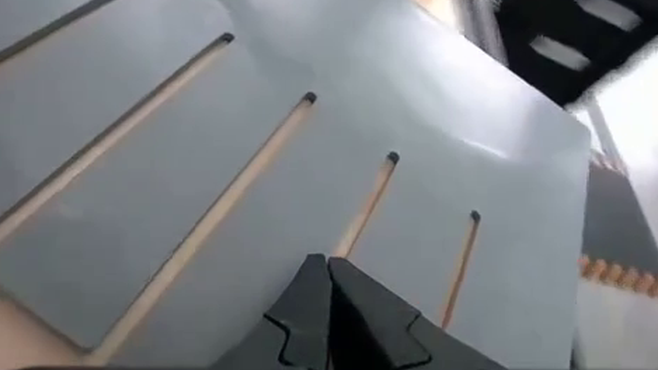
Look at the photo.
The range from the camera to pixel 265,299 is 4.1 in.
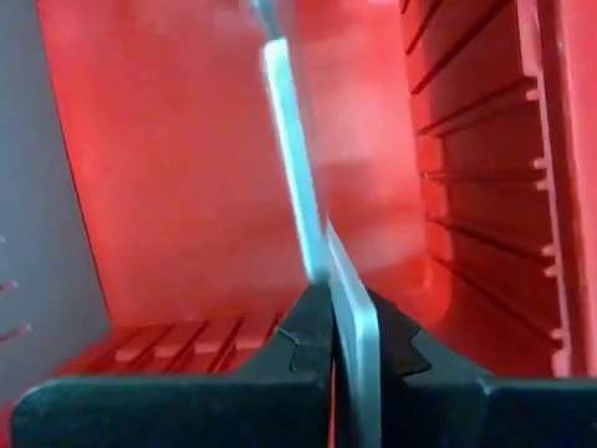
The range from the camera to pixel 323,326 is 2.9 in.
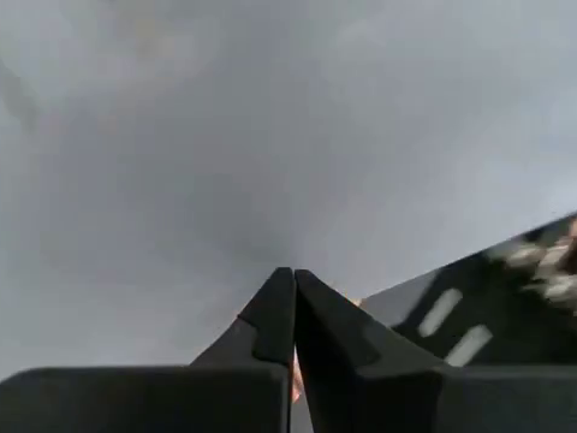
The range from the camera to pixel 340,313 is 3.0 in.
